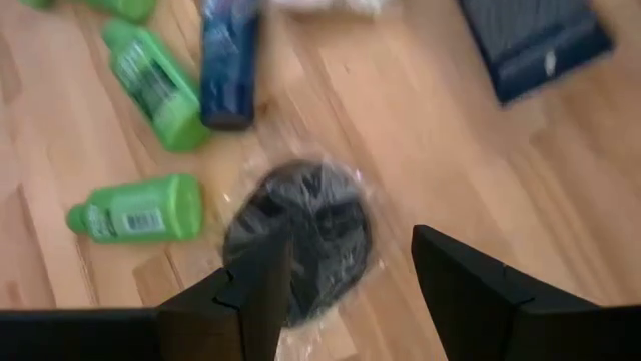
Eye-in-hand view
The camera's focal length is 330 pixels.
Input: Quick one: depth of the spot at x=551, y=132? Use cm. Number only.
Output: 13.2
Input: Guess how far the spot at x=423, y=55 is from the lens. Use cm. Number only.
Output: 15.4
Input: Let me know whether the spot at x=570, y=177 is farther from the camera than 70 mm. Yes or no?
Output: Yes
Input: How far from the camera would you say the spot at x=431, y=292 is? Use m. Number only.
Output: 0.091
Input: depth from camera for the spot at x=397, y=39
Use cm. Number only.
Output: 15.9
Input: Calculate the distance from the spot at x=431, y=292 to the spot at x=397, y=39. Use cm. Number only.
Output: 12.2
